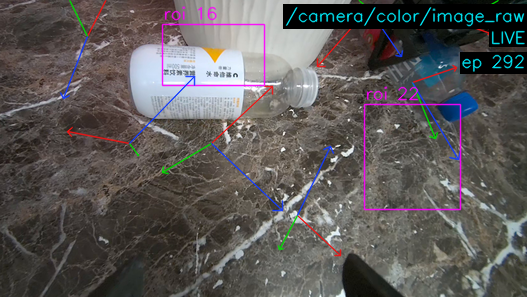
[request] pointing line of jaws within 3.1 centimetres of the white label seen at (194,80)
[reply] No
